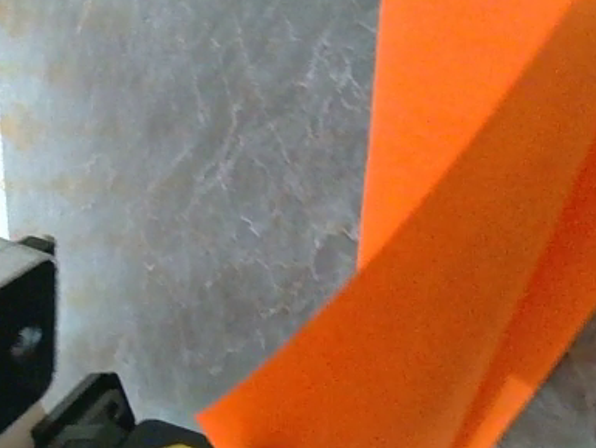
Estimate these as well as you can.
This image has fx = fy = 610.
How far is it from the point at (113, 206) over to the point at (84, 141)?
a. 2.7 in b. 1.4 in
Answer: a.
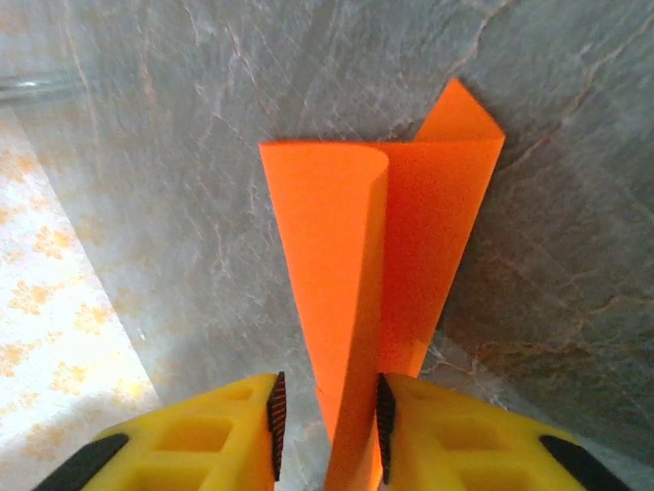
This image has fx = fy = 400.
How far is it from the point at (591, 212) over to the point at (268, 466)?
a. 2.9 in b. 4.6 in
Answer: a.
